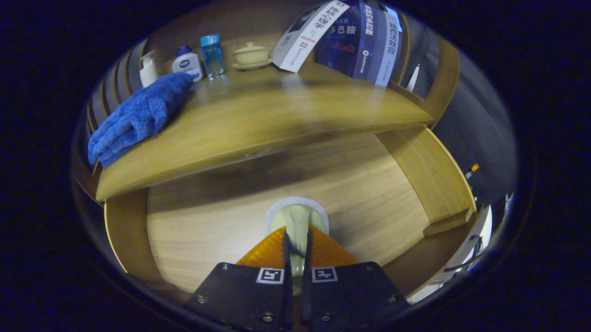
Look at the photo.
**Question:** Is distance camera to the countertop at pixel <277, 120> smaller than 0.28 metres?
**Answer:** yes

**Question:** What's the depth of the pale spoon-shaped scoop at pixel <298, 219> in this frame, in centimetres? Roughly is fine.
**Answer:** 14 centimetres

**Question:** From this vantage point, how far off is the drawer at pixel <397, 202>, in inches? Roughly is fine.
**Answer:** 8 inches

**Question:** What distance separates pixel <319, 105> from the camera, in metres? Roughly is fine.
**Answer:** 0.14 metres

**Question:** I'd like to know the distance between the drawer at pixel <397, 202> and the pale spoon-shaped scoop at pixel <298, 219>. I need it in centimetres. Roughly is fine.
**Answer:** 16 centimetres

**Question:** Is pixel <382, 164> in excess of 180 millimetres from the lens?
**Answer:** yes

